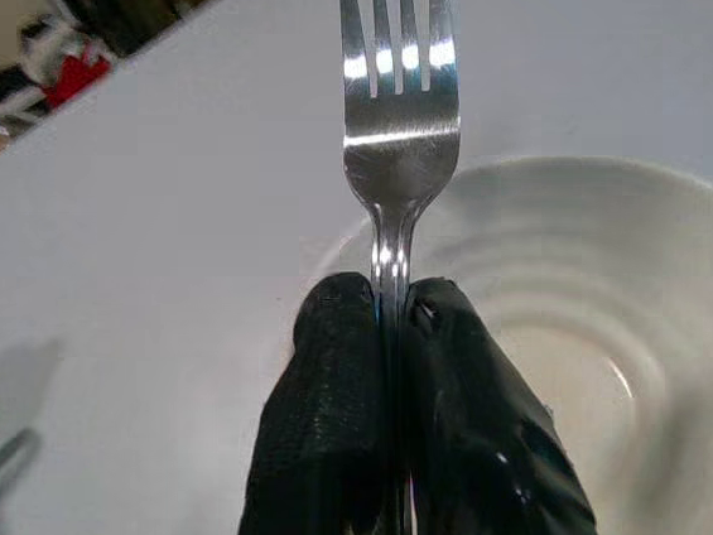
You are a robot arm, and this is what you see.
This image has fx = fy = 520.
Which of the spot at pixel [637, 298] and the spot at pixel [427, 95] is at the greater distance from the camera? The spot at pixel [637, 298].
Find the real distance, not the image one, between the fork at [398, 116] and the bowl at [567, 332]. Roughly 11.9 centimetres.
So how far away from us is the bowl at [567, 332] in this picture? Roughly 19.3 centimetres from the viewpoint.
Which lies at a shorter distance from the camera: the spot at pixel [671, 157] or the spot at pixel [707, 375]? Pretty sure it's the spot at pixel [707, 375].
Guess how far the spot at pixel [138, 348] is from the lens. 29.7 centimetres from the camera.
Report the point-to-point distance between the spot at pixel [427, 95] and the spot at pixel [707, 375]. I get 12.8 centimetres.
